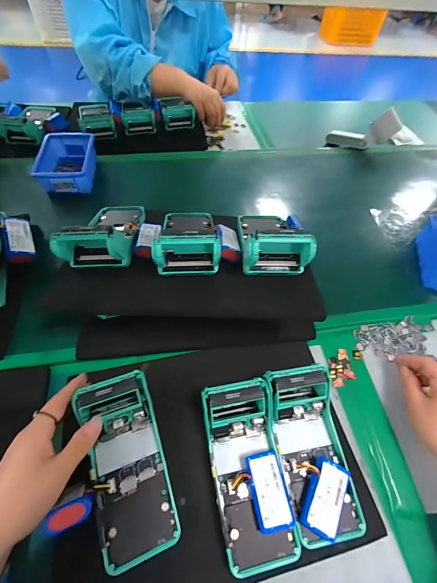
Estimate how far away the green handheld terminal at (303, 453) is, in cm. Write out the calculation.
Edges: (292, 368), (335, 543)
Actual size: about 20.7 cm
Size in the image = sqrt((335 - 292)^2 + (543 - 368)^2) = 180 px
Focal length: about 270 px
Distance from the camera = focal length * actual size / size in the image = 270 * 20.7 / 180 = 31.1 cm
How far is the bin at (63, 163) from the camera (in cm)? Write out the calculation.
Edges: (32, 167), (96, 167)
Actual size: about 13.4 cm
Size in the image = 96 - 32 = 64 px
Distance from the camera = focal length * actual size / size in the image = 270 * 13.4 / 64 = 56.5 cm
